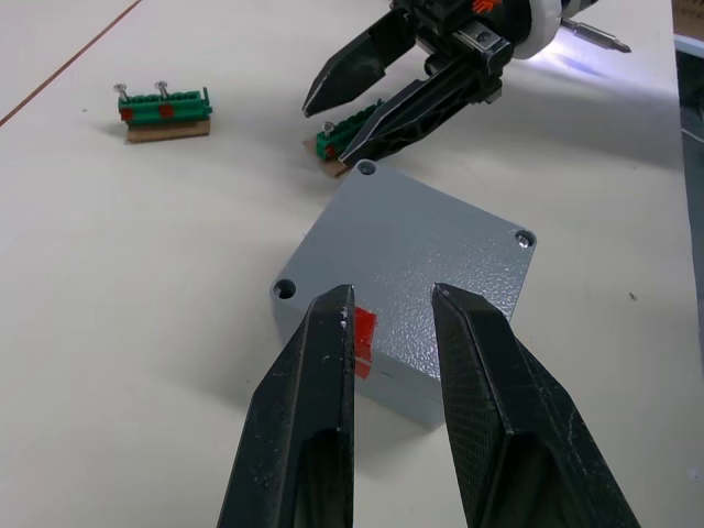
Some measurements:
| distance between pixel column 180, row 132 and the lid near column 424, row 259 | 16.7 cm |
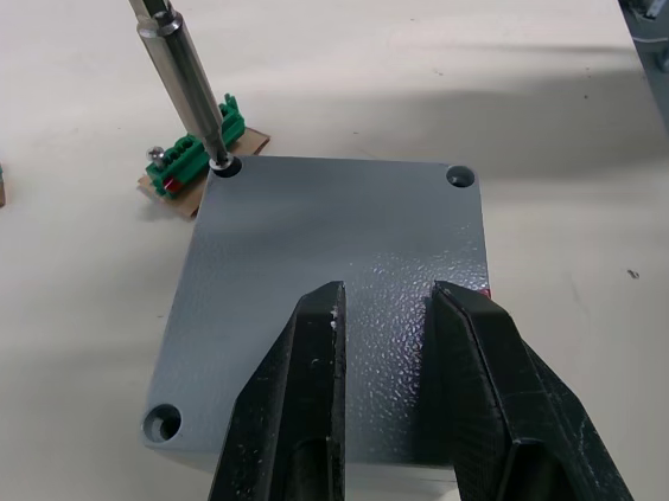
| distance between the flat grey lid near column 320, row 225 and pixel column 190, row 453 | 5.6 cm |
